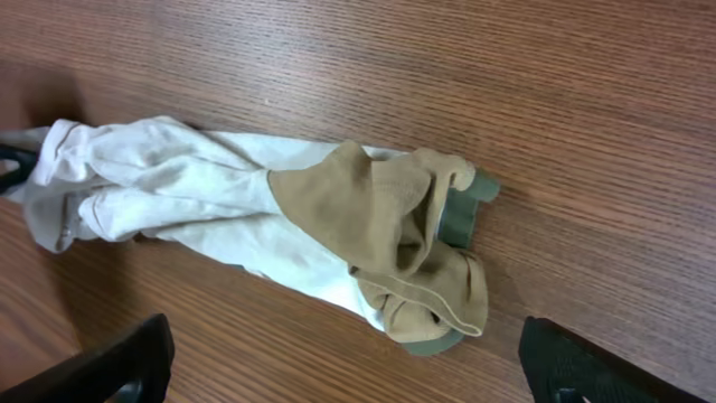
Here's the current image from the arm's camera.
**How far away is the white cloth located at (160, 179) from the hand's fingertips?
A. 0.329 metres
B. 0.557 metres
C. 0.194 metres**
C. 0.194 metres

